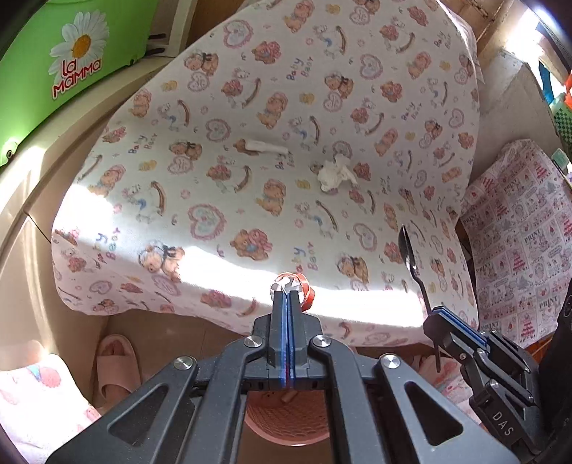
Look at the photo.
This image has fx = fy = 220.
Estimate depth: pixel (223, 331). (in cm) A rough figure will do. 51 cm or so.
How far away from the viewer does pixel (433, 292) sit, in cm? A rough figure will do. Around 24 cm.
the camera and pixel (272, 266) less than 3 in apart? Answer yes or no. No
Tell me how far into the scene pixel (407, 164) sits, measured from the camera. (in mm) Estimated at 317 mm.
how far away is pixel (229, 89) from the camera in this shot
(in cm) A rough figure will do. Roughly 22 cm from the viewpoint.
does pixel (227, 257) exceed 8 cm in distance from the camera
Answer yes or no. Yes
